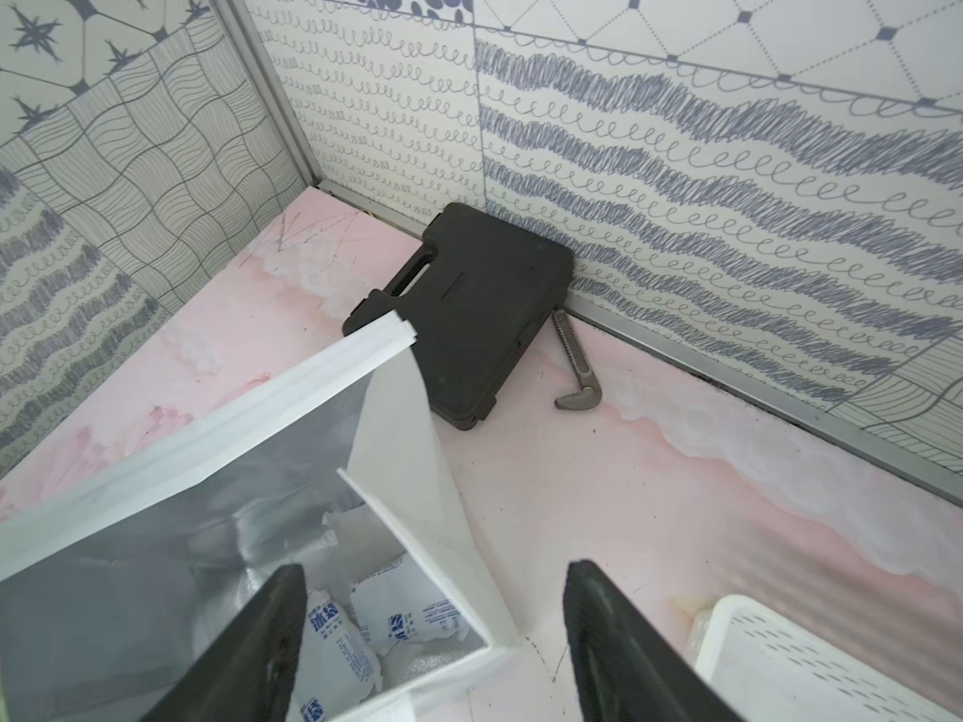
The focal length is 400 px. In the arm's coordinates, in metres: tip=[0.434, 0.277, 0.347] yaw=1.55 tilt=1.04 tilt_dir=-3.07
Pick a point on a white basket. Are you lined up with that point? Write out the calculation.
White basket: at (779, 672)
Spot straight below the gripper: (485, 621)
Offset right in the image ≈ 0.225 m
Offset up in the image ≈ -0.030 m
Image right, in the arm's axes = (cos(yaw), sin(yaw)) = (cos(1.55), sin(1.55)) = (0.021, 1.000)
Image up, in the arm's axes = (-sin(yaw), cos(yaw)) = (-1.000, 0.021)
Move = offset right × image right + offset up × image up = 0.225 × (0.021, 1.000) + (-0.030) × (-1.000, 0.021) = (0.035, 0.224) m
New position = tip + move = (0.434, 0.277) + (0.035, 0.224) = (0.469, 0.501) m
Length of the move = √(0.035² + 0.224²) = 0.227 m
Lined up (within 0.02 m)? 0.227 ≥ 0.02, so no
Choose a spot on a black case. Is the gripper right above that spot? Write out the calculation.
Black case: at (490, 287)
Spot straight below the gripper: (485, 621)
Offset right in the image ≈ 0.027 m
Offset up in the image ≈ 0.303 m
Image right, in the arm's axes = (cos(yaw), sin(yaw)) = (cos(1.55), sin(1.55)) = (0.021, 1.000)
Image up, in the arm's axes = (-sin(yaw), cos(yaw)) = (-1.000, 0.021)
Move = offset right × image right + offset up × image up = 0.027 × (0.021, 1.000) + 0.303 × (-1.000, 0.021) = (-0.302, 0.033) m
New position = tip + move = (0.434, 0.277) + (-0.302, 0.033) = (0.132, 0.310) m
Length of the move = √((-0.302)² + 0.033²) = 0.304 m
Lined up (within 0.02 m)? 0.304 ≥ 0.02, so no
